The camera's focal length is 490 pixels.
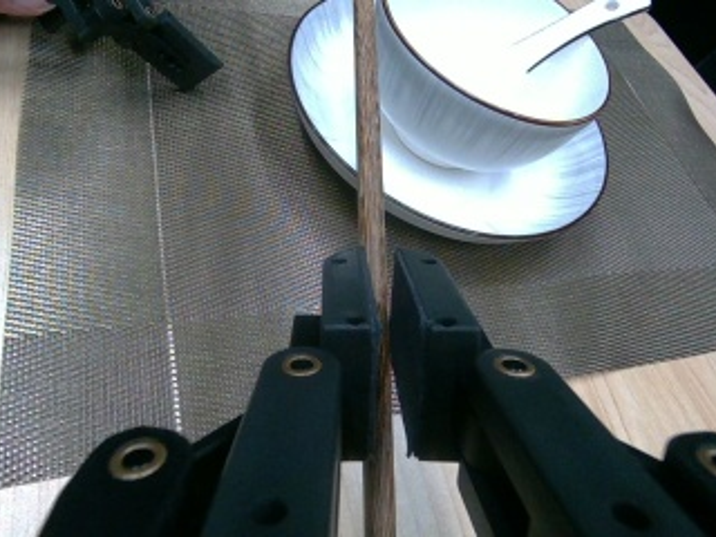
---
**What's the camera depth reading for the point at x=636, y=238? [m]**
Around 0.297 meters.

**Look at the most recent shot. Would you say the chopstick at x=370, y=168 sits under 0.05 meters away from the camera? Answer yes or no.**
no

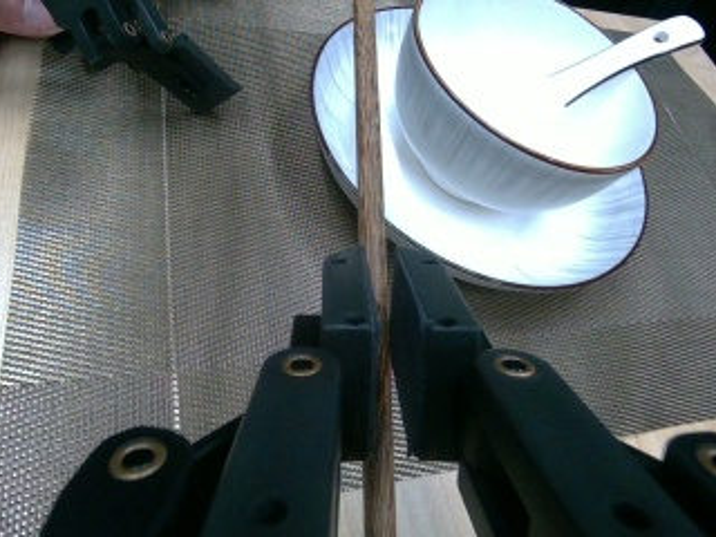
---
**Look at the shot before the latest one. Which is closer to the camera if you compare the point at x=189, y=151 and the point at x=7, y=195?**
The nearer one is the point at x=7, y=195.

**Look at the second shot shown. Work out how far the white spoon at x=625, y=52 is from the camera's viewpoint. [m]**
About 0.229 meters from the camera.

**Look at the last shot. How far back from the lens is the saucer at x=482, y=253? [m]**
I'd estimate 0.237 meters.

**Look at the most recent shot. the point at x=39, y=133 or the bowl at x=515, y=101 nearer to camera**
the point at x=39, y=133

